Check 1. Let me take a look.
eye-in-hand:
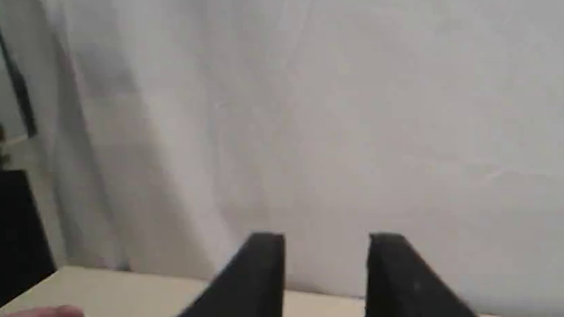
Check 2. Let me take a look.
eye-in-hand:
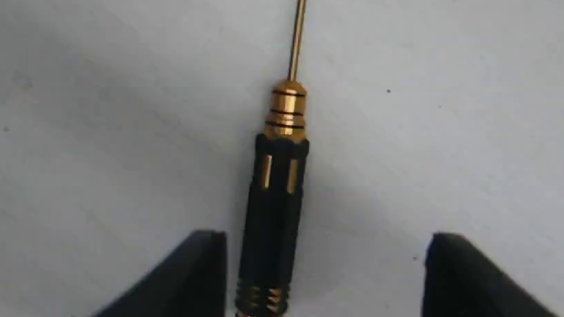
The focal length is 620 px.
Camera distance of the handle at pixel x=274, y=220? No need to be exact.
21 cm
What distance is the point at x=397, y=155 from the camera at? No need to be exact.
23 cm
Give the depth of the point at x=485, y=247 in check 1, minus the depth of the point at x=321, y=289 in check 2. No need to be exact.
50 cm
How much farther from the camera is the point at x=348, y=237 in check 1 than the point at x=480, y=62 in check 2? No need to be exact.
59 cm
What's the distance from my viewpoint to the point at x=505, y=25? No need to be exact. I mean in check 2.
22 cm
